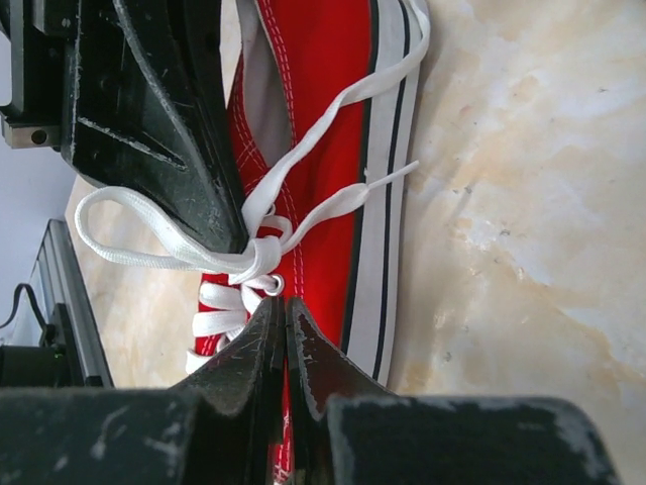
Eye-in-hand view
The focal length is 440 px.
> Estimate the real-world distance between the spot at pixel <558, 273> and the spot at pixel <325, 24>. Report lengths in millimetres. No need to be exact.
125 mm
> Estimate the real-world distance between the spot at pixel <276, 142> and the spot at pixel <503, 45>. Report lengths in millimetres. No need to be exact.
95 mm
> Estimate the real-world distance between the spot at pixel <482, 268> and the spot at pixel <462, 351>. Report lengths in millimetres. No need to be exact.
29 mm
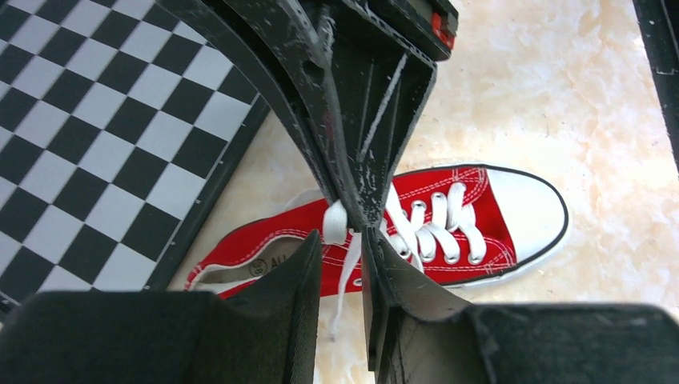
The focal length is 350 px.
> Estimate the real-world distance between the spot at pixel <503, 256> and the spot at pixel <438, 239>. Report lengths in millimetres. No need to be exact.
45 mm
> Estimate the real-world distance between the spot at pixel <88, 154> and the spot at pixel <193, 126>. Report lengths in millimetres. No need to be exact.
91 mm
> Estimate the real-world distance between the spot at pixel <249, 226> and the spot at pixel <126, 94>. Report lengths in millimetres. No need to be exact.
174 mm
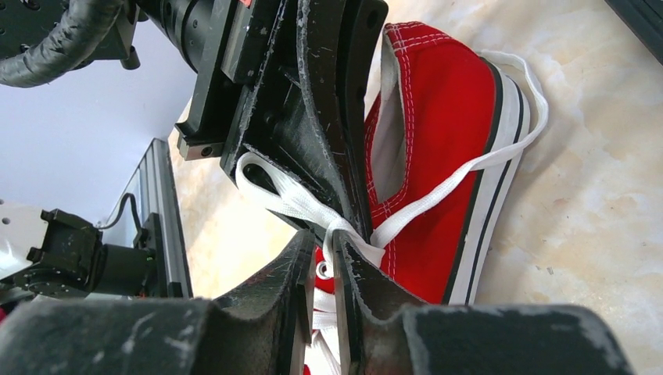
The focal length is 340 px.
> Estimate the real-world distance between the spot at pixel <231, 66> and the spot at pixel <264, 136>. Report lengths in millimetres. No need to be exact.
33 mm
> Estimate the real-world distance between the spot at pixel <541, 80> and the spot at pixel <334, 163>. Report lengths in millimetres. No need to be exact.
124 mm
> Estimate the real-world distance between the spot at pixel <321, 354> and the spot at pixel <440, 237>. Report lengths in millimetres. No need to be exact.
82 mm
